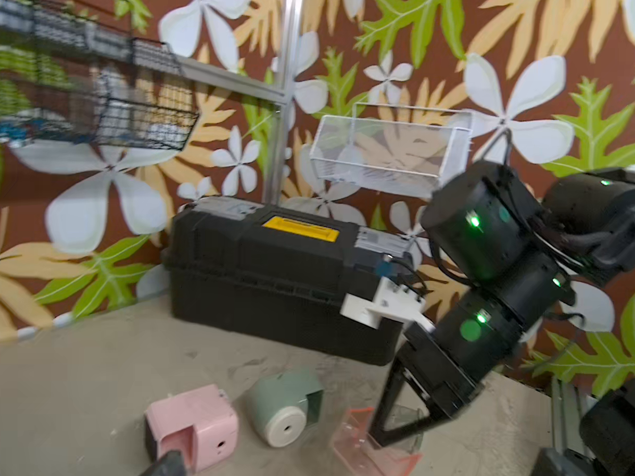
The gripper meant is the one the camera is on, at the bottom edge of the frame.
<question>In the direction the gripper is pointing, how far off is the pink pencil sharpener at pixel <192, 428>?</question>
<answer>Around 18.9 centimetres to go.</answer>
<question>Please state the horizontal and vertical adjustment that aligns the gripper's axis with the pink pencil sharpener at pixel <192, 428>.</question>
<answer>Go 17.5 centimetres to the left and 20.8 centimetres down.</answer>
